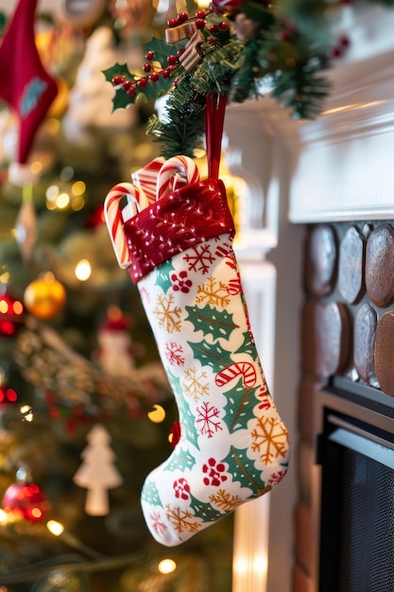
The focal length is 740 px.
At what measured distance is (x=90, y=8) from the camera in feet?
6.20

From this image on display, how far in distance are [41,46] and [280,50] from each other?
1441 millimetres

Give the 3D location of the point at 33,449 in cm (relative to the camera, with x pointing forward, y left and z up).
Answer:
(203, 45, -42)

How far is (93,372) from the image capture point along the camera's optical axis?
6.50ft

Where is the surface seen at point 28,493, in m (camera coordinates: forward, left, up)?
(1.73, 0.39, -0.46)

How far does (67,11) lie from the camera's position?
1.90 metres

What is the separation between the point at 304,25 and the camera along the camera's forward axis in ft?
2.40

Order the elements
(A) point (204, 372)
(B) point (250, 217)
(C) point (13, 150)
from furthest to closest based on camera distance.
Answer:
(C) point (13, 150) > (B) point (250, 217) > (A) point (204, 372)

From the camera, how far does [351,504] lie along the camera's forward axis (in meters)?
1.31

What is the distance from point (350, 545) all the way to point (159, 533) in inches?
15.2

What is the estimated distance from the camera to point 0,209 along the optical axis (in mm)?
2154

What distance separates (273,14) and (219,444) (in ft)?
1.82

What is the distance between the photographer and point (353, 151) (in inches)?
43.9

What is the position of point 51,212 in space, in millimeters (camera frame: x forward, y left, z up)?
(2109, 413, 238)

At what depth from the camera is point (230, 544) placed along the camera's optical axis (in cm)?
203

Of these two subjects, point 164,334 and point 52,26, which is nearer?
point 164,334

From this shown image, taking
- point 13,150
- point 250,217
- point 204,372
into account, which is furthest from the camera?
point 13,150

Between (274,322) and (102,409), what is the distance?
0.73 meters

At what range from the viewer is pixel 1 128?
211 cm

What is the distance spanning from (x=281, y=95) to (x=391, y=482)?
0.60 m

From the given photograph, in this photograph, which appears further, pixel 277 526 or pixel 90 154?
pixel 90 154

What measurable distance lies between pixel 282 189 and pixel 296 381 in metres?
0.38

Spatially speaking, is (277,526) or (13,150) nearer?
(277,526)
